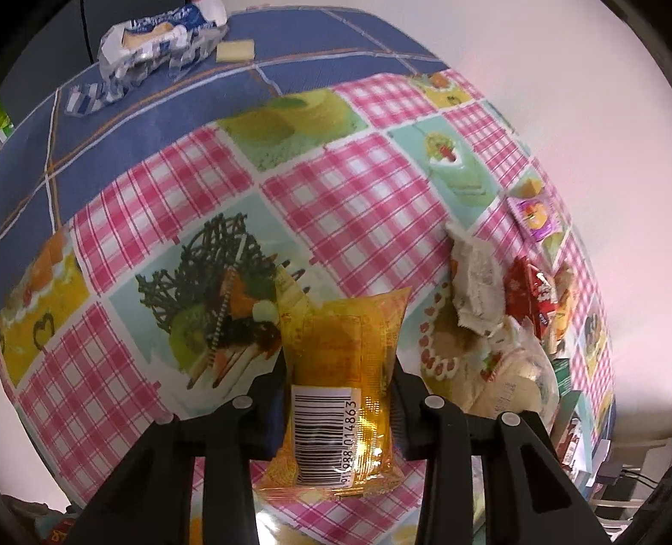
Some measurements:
Input: Estimate the distance from the camera to the bun at x=515, y=377. Answer in cm.
Output: 10.7 cm
Input: Depth reading at the checked tablecloth at x=361, y=206 in cm?
Output: 17.7 cm
Input: depth check: the spot at pixel x=143, y=271 vs the yellow snack packet at x=340, y=368, which is farther
Output: the spot at pixel x=143, y=271
Input: how far apart the bun at x=515, y=377 and the checked tablecloth at x=361, y=206
Answer in cm.
Output: 14.5 cm
Input: How far does the spot at pixel x=129, y=273 lie from the point of view of this shot in cm?
Output: 11.7 cm
Input: Based on this photo, what's the distance between the yellow snack packet at x=340, y=368 and the spot at pixel x=247, y=179 in cm?
Output: 12.9 cm
Input: Farther one, the spot at pixel x=247, y=179 or the spot at pixel x=391, y=154?
Output: the spot at pixel x=391, y=154
